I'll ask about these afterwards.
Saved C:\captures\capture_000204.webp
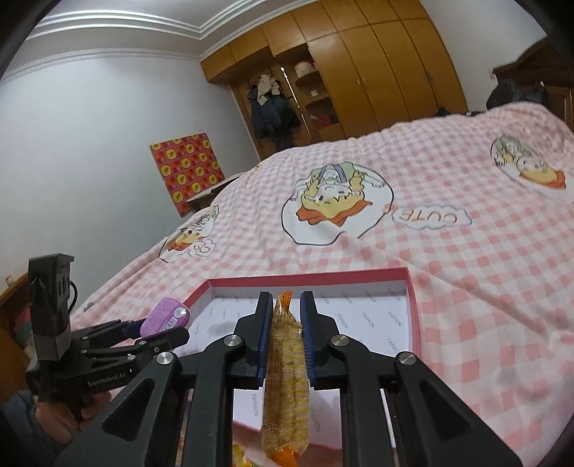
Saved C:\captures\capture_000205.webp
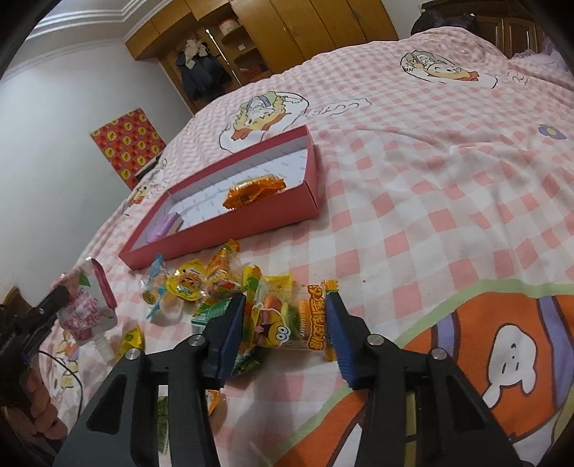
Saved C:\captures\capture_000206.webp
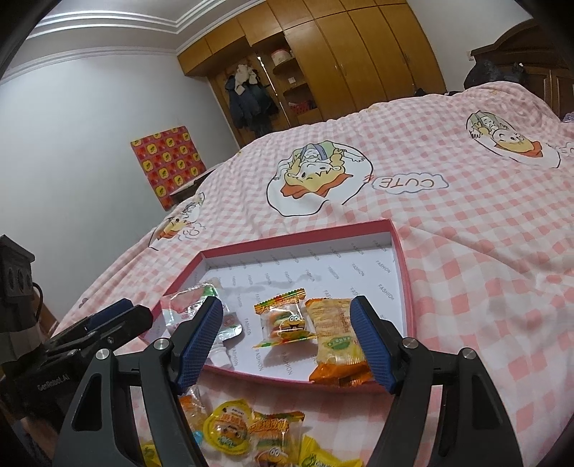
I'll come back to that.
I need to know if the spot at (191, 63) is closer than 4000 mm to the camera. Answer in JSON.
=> {"answer": true}
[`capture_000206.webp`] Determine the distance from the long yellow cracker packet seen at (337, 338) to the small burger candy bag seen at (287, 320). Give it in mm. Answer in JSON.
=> {"answer_mm": 59}
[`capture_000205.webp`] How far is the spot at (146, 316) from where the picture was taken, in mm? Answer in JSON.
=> {"answer_mm": 182}
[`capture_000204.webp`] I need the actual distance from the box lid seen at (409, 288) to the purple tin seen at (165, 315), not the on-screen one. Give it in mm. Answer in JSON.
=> {"answer_mm": 242}
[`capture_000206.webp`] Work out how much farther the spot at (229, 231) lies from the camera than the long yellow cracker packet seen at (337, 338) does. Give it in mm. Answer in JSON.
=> {"answer_mm": 344}
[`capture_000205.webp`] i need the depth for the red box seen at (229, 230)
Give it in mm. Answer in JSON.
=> {"answer_mm": 189}
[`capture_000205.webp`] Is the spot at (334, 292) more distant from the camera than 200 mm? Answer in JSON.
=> {"answer": false}
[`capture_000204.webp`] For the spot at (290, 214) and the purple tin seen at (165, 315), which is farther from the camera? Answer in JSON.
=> {"answer": "spot at (290, 214)"}
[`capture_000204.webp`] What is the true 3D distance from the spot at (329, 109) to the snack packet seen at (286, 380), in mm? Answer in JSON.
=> {"answer_mm": 3123}
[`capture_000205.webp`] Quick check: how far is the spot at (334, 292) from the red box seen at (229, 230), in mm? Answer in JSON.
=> {"answer_mm": 114}
